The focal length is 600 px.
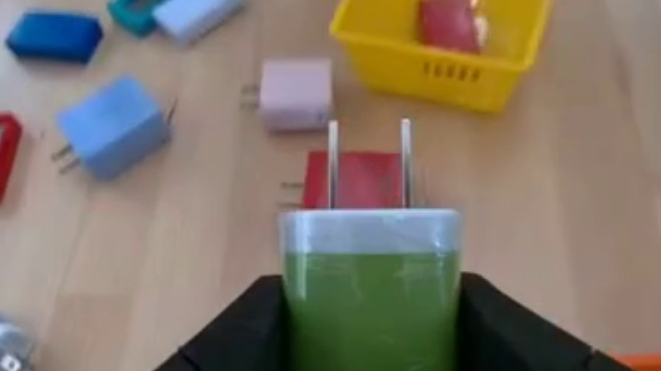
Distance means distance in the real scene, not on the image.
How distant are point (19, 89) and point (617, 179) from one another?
0.397 m

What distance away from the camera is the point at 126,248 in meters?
0.345

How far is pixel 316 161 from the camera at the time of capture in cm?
33.3

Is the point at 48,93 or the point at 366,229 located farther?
the point at 48,93

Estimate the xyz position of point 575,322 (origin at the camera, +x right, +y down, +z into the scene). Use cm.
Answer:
(12.1, 6.8, 29.7)

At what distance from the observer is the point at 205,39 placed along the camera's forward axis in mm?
428

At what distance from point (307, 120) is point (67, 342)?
0.184 meters

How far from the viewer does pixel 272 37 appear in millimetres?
423

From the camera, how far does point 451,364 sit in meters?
0.089

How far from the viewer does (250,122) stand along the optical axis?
384mm

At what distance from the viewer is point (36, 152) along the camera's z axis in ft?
1.283

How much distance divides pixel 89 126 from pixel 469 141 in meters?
0.230

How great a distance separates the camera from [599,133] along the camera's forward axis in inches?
13.88

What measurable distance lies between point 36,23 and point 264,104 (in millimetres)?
203

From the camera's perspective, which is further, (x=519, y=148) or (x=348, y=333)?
(x=519, y=148)

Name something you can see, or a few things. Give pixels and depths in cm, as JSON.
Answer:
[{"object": "green charger block", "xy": [372, 316], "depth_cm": 8.7}]

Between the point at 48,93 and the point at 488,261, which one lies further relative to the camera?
the point at 48,93

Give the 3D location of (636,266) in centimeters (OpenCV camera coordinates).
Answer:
(15.6, 4.2, 30.8)
